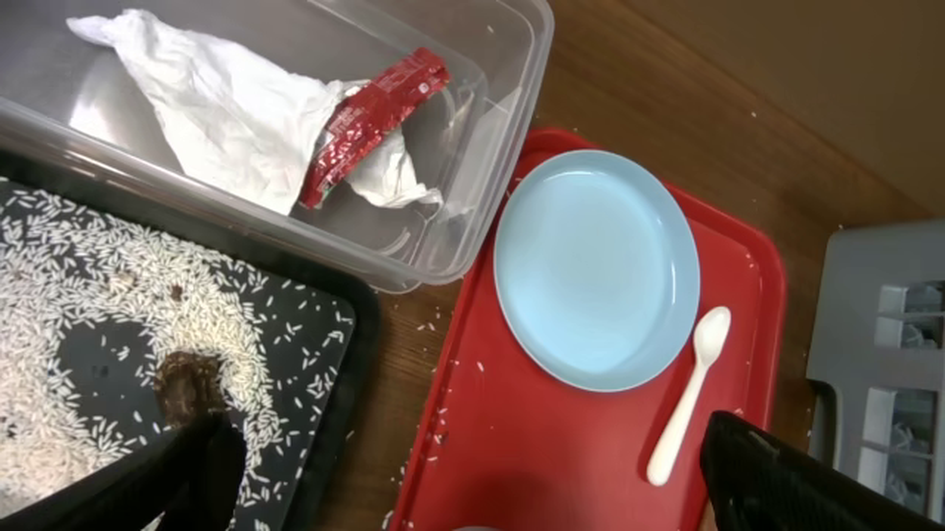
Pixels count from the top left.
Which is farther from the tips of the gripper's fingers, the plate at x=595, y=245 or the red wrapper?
plate
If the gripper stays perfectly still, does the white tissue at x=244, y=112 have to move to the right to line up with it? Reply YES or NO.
YES
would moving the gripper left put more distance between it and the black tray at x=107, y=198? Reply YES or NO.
NO
